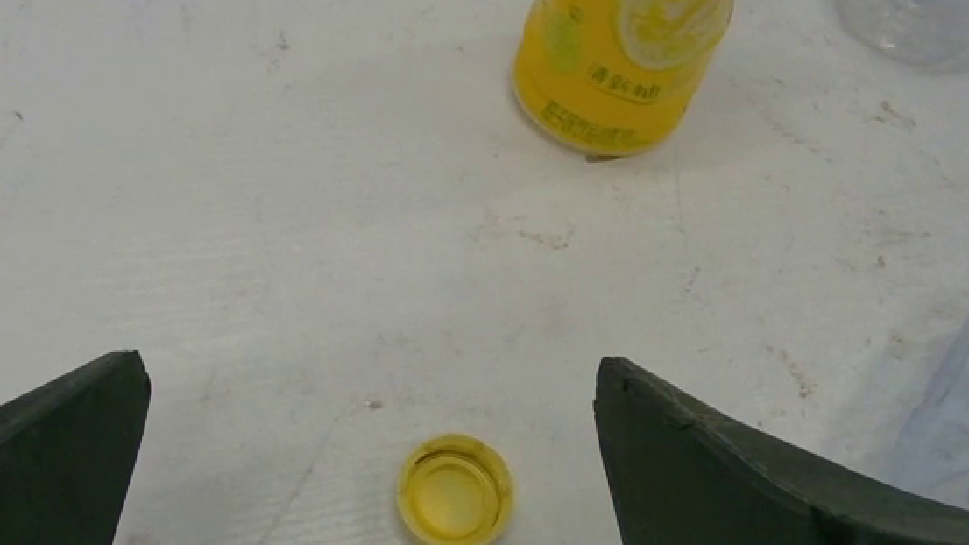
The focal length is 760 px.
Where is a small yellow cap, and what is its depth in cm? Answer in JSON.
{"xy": [456, 477], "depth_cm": 20.5}
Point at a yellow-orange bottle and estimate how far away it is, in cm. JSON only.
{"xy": [631, 11], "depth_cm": 21.5}
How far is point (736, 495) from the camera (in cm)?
8.8
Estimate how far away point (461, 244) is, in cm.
24.7
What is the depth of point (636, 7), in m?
0.213
